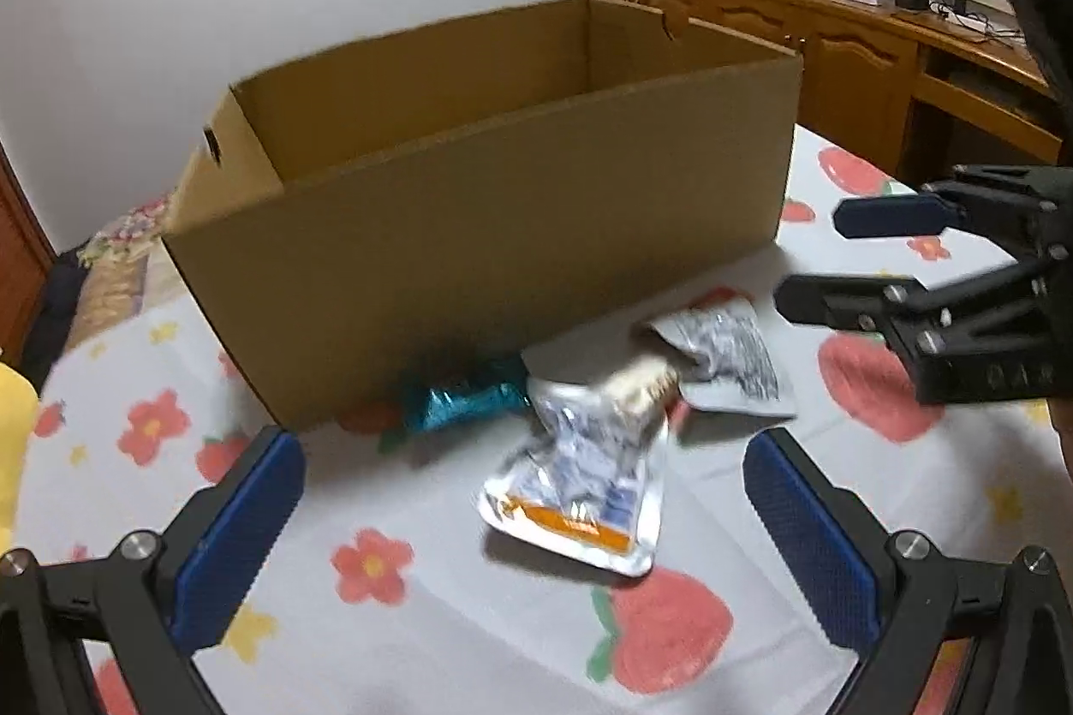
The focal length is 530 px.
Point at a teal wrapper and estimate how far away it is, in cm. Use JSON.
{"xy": [495, 390], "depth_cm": 22.5}
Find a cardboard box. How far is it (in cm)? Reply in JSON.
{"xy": [390, 209], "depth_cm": 18.5}
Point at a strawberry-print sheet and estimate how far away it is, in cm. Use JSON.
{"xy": [409, 664], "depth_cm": 14.6}
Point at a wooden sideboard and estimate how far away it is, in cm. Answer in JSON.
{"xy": [914, 92], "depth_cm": 99.2}
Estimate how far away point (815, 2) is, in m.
1.133
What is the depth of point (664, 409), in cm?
22.4
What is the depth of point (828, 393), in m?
0.216
